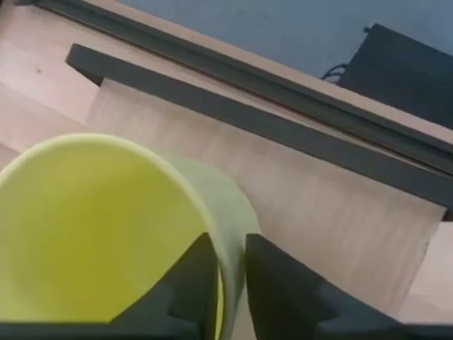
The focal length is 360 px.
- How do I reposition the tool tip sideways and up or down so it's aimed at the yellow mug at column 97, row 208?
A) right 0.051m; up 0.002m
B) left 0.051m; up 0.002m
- B
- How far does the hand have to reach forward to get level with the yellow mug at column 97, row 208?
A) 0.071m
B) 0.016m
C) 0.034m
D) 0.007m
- C
